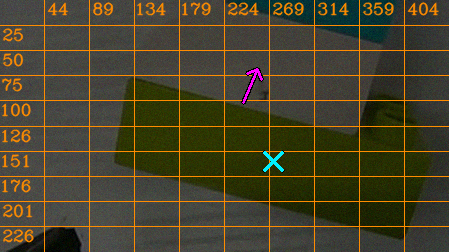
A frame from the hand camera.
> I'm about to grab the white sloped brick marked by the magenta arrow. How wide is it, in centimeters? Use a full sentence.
Measured across, the white sloped brick marked by the magenta arrow comes to 1.8 cm.
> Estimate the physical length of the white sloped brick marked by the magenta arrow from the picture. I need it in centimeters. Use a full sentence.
Lengthwise, the white sloped brick marked by the magenta arrow comes in at around 4.4 cm.
